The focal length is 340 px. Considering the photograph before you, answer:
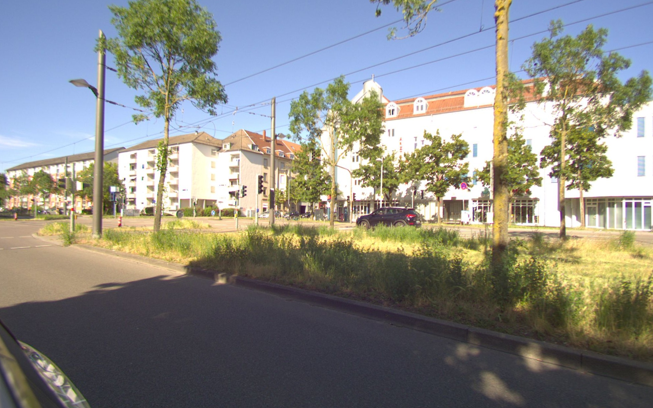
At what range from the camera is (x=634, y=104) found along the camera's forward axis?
10950 millimetres

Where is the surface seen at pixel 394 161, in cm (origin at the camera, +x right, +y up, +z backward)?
(789, 479, -3995)

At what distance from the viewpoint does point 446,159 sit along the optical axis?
30.5 m

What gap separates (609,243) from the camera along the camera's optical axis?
10.9 meters

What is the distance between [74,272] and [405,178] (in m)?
31.5

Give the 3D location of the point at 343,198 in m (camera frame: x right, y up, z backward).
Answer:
(2.37, 0.83, -49.00)

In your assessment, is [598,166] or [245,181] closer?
[598,166]

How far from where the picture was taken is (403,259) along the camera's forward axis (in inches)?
356

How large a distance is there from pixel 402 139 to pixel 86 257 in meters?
41.3

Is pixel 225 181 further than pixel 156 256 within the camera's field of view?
Yes

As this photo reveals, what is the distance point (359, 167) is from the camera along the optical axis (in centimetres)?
4746

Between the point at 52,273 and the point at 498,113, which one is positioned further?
the point at 52,273

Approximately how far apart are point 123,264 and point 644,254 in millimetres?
14442

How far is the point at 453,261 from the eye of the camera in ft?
28.4

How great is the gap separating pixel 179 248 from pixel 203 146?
6763cm

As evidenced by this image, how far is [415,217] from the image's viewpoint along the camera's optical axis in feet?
69.9

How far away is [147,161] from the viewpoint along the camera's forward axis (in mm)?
75490

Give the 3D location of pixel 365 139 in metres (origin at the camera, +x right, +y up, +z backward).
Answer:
(2.11, 3.33, -18.26)

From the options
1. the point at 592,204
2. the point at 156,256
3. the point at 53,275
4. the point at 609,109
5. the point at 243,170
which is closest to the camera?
the point at 53,275

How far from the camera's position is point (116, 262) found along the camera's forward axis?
9214 millimetres

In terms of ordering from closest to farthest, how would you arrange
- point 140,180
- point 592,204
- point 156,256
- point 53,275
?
point 53,275
point 156,256
point 592,204
point 140,180

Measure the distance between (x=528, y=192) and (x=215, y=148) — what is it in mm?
60174

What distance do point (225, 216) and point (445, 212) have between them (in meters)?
42.8
